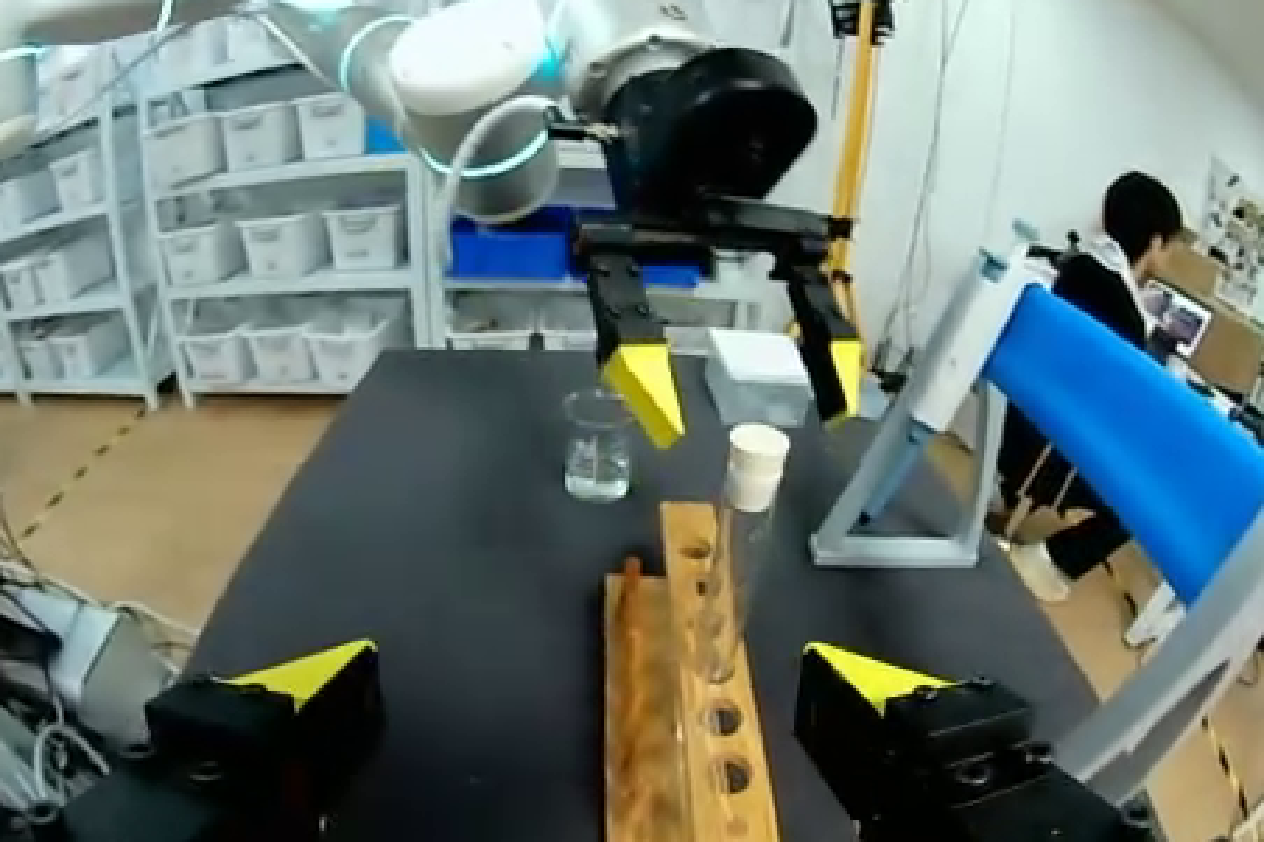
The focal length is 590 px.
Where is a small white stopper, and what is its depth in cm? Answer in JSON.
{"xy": [759, 446], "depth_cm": 21.2}
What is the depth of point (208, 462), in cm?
181.3
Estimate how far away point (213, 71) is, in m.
1.47
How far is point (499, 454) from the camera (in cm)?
58.4
